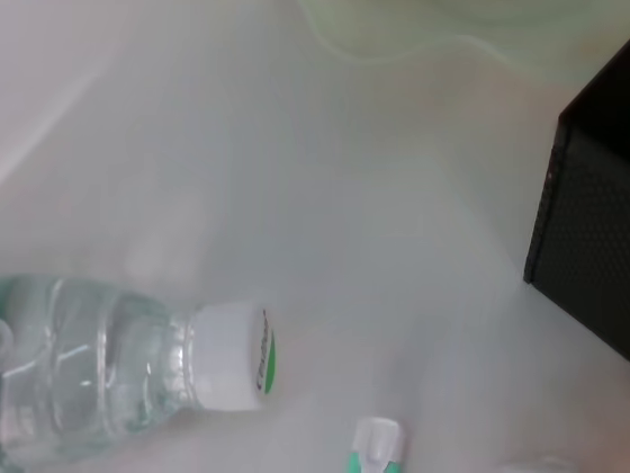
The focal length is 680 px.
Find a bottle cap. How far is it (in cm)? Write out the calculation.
Pixel: (233, 323)
Opposite edges: (232, 303), (232, 410)
Size in the image = 410 − 303 = 107 px
Physical size ≈ 3.6 cm
Depth = focal length × physical size / size in the image = 680 × 3.6 / 107 = 22.9 cm
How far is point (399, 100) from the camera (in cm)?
26.8
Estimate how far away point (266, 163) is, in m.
0.26
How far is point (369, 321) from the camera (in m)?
0.23
